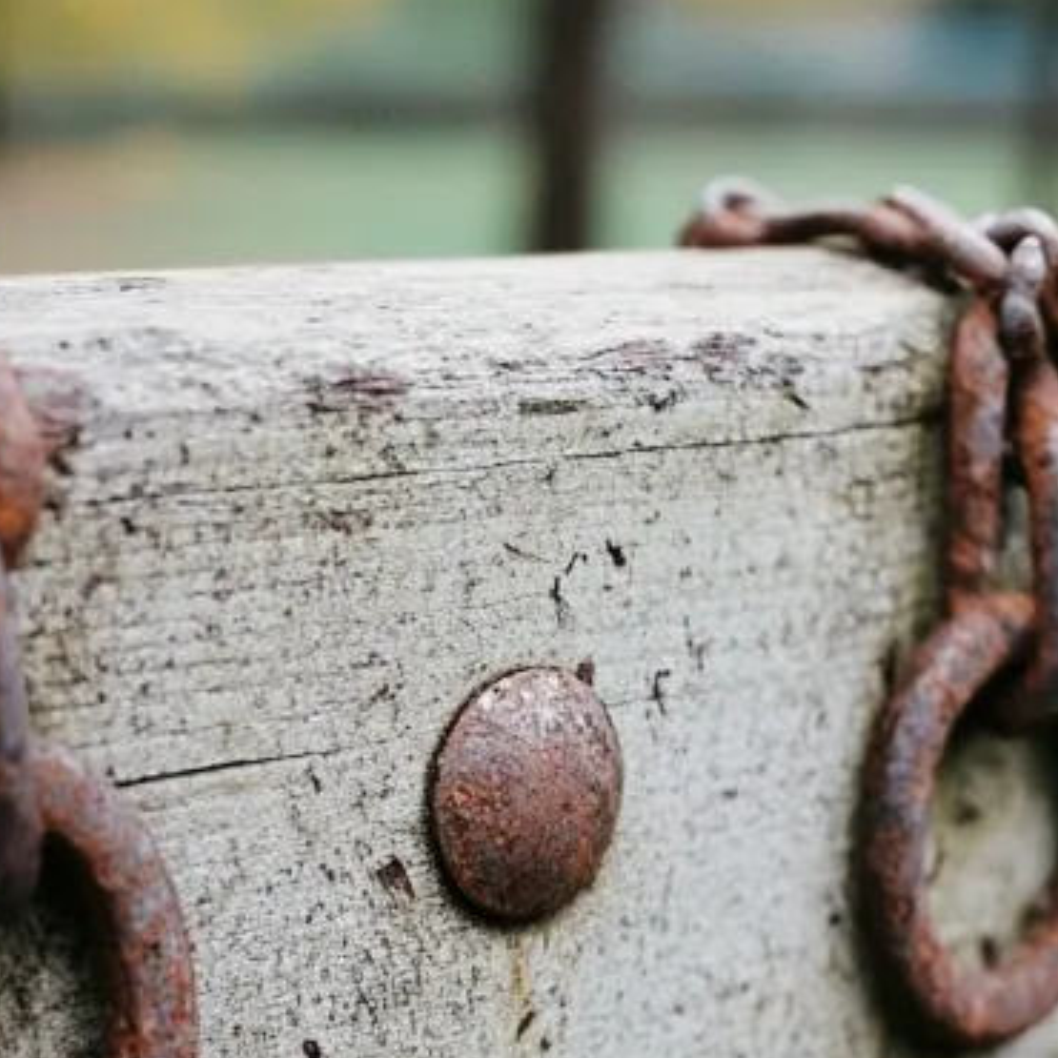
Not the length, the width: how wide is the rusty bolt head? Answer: 33 millimetres
